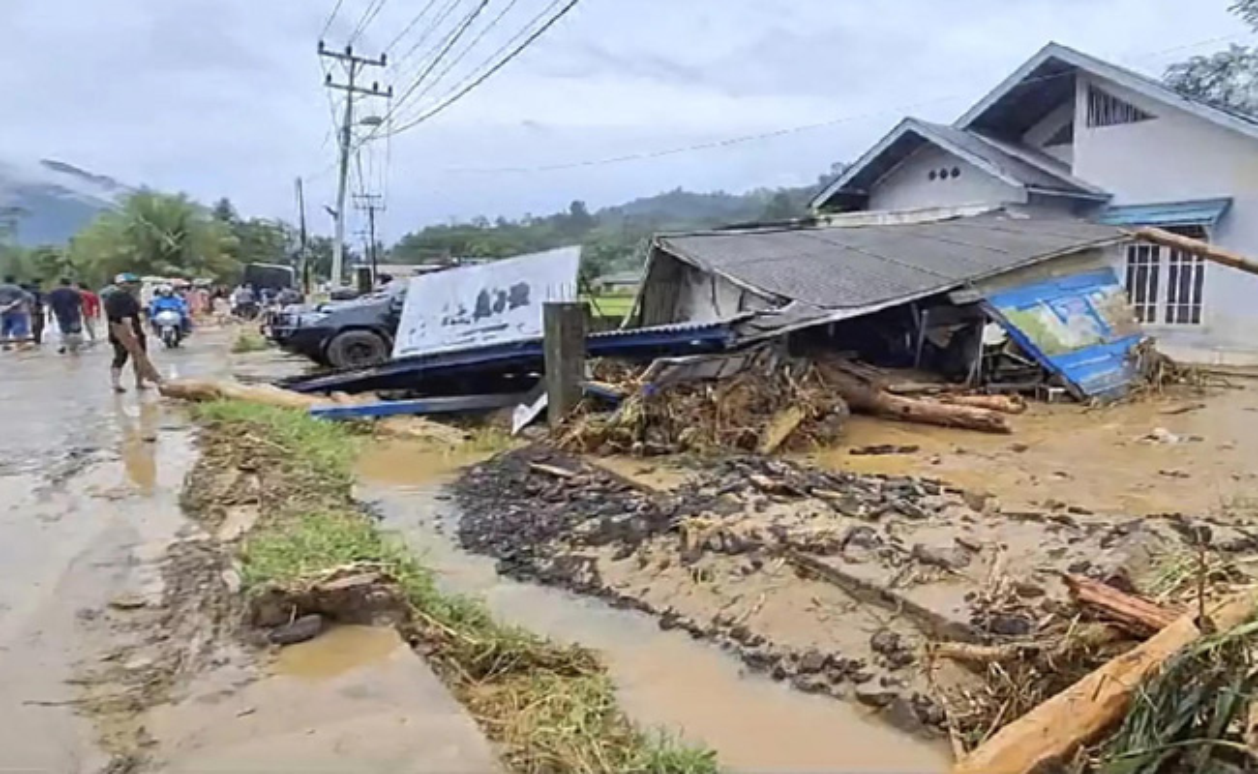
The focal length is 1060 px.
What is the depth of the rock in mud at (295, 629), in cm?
475.0
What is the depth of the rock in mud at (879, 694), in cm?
446.9
